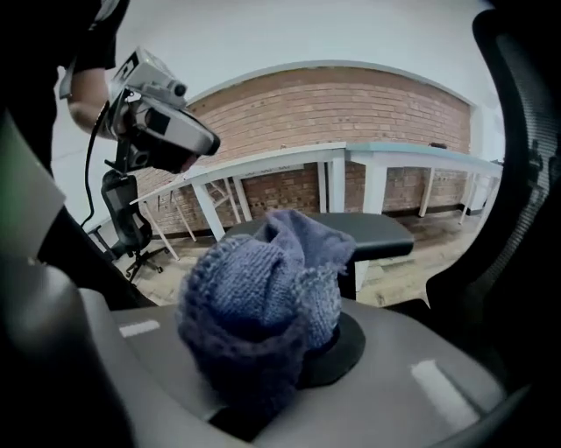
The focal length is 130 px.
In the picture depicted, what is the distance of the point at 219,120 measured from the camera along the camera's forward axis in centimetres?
94.5

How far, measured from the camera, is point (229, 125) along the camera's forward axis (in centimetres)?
96.5

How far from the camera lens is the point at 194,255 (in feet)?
4.013

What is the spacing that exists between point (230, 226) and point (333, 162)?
49.81 inches

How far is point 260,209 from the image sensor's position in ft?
4.381

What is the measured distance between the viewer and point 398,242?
12.2 cm

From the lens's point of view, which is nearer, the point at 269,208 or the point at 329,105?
the point at 329,105

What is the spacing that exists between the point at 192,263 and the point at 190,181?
0.863 metres

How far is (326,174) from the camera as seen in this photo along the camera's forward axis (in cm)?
104.1

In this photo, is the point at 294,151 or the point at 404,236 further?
the point at 294,151

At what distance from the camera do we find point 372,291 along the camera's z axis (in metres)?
0.636

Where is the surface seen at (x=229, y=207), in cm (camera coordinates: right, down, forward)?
(-55.4, -15.9, 134.2)

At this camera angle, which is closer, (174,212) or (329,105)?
(329,105)

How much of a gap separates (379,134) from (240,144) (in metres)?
1.222

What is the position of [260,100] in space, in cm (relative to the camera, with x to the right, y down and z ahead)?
(-17.0, -100.2, 84.5)

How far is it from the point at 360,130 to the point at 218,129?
1233 millimetres

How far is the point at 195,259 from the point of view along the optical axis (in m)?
1.169
